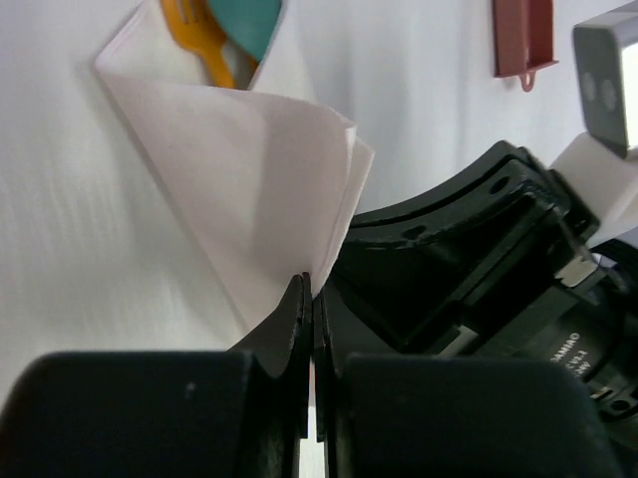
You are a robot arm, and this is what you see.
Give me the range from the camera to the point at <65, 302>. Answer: 14.4 cm.
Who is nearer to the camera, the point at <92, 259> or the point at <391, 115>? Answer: The point at <92, 259>.
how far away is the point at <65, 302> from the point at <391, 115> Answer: 19.0 cm.
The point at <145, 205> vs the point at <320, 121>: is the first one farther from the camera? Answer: Yes.
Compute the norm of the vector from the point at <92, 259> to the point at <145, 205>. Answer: 2.8 cm.
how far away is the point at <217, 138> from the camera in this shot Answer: 13.8 cm.
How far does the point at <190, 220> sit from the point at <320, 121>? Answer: 6.6 cm.
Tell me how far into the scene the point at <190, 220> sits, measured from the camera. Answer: 15.7 cm.
